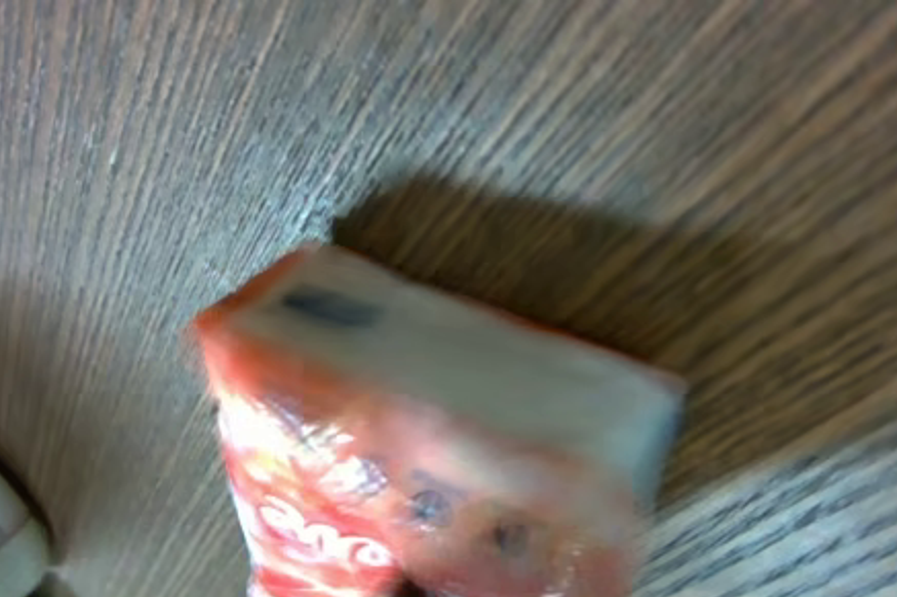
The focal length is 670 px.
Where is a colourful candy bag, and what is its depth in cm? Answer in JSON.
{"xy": [448, 438], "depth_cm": 7.2}
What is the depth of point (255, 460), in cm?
8.3
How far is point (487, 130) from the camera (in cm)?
7.5
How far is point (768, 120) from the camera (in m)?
0.06
